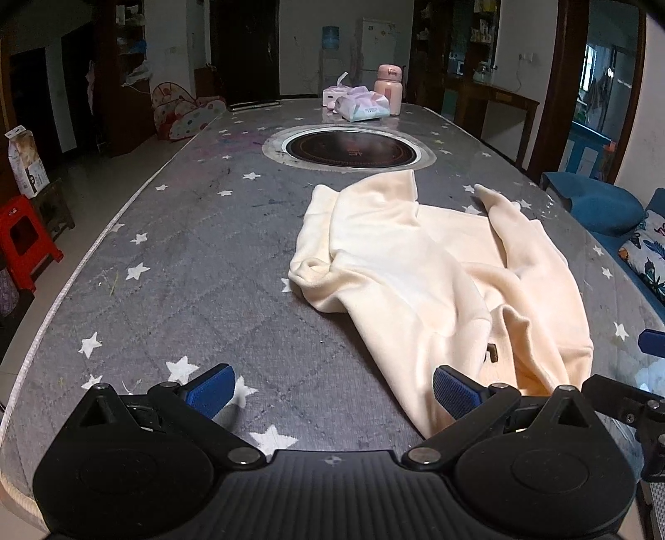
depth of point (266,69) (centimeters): 370.3
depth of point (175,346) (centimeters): 20.0
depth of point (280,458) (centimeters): 6.1
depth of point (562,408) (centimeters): 7.4
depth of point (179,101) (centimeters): 303.7
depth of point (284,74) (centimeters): 382.1
